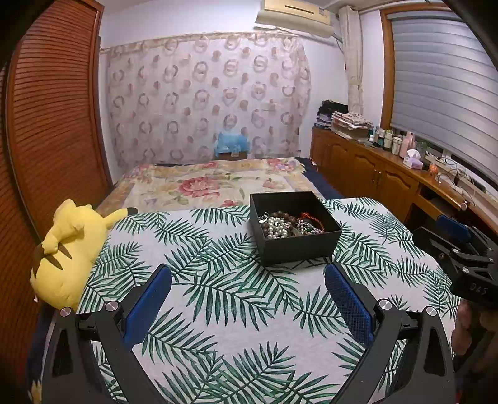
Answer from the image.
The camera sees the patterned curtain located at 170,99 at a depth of 165 centimetres.
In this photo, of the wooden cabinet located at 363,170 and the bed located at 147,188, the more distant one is the wooden cabinet.
